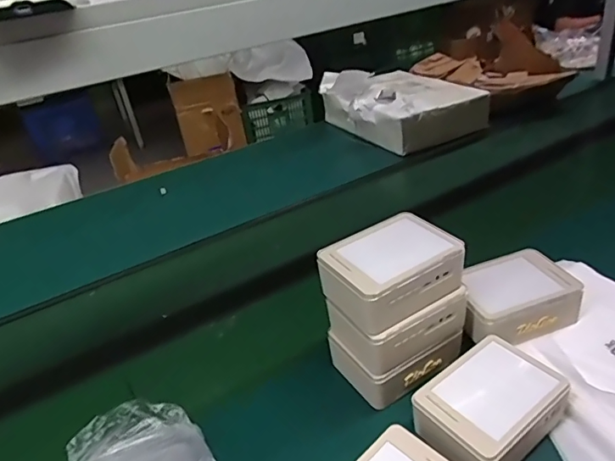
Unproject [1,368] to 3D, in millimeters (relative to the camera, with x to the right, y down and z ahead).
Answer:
(-497, 224, 807)

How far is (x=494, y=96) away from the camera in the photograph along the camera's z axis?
116.8cm

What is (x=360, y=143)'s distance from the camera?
4.147 feet

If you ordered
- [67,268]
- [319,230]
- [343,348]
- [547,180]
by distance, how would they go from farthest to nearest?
1. [547,180]
2. [319,230]
3. [67,268]
4. [343,348]

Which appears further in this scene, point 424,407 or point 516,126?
point 516,126

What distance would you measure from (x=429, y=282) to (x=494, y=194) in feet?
2.70

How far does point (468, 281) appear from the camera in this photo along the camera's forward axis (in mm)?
655

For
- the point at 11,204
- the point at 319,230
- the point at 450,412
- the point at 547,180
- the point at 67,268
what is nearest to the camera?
the point at 450,412

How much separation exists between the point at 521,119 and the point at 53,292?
44.35 inches

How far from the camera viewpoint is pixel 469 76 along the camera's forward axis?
143.4cm

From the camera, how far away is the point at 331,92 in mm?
1383

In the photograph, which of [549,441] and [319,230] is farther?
[319,230]

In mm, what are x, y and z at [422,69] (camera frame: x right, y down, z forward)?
(370, -518, 1540)

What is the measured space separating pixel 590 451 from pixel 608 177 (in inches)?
34.48

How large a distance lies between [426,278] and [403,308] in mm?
42

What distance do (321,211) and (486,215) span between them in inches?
21.58

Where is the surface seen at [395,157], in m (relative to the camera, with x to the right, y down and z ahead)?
(0.213, -0.177, 1.162)

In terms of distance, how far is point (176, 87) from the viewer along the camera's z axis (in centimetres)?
258.0

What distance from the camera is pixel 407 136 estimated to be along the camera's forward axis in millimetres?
1146

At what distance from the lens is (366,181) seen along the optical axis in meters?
1.07

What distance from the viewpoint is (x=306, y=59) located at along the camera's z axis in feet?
9.15

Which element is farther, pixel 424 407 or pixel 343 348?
pixel 343 348

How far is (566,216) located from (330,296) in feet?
3.26
